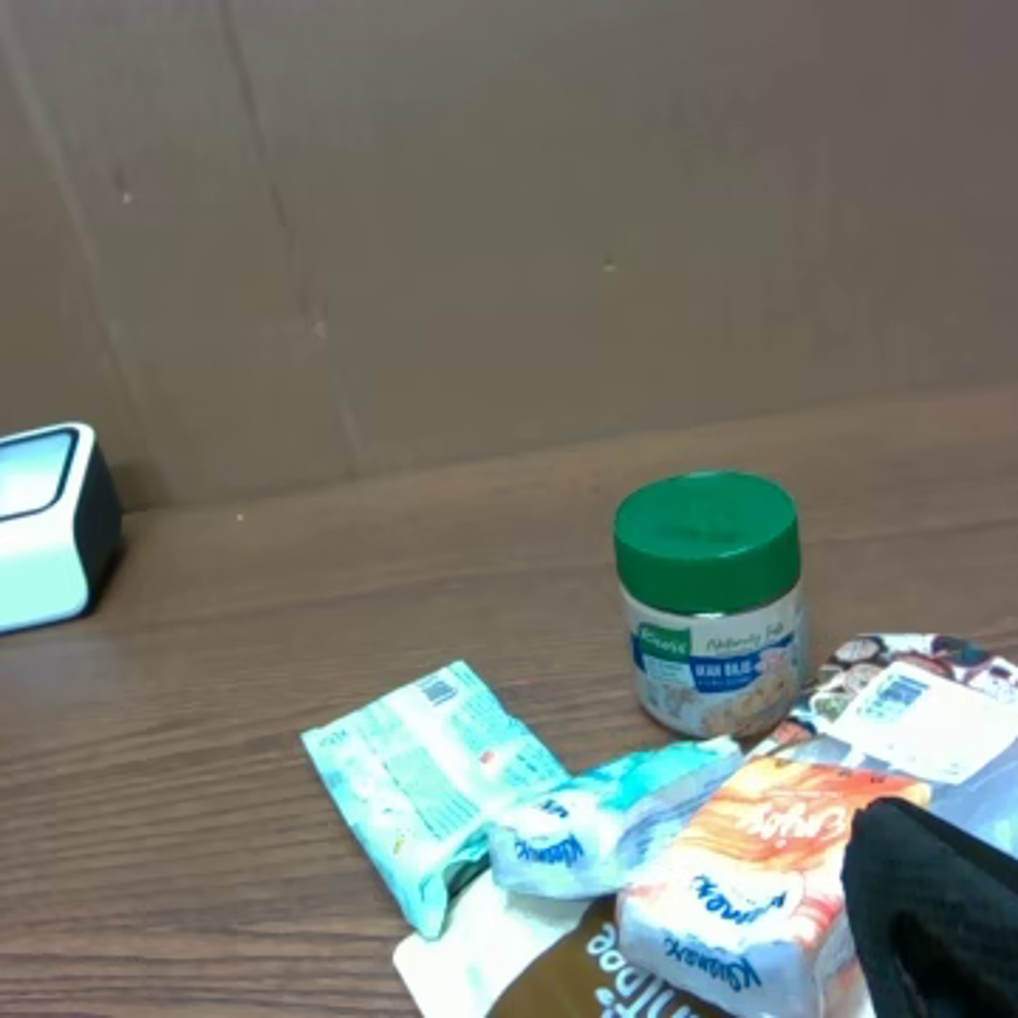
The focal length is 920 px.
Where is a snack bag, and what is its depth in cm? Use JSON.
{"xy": [736, 931], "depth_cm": 20.6}
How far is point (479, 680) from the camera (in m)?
0.378
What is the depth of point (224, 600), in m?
0.536
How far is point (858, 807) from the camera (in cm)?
22.8
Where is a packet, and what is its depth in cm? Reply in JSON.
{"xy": [428, 762], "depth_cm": 34.0}
